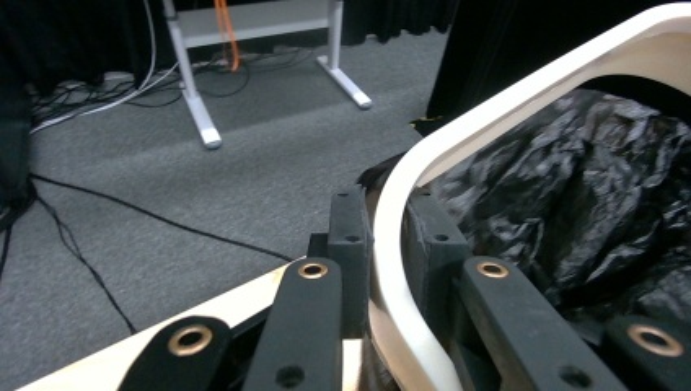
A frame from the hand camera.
> Where along the depth axis is the point at (123, 225), counting from the camera (meters)?
1.18 m
> Determine whether the point at (142, 310) is positioned farther from the camera than the bag at (589, 202).
Yep
> How much distance lies between the point at (162, 39) and the point at (338, 139), point to point (meters)?
0.91 m
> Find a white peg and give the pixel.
Not in view
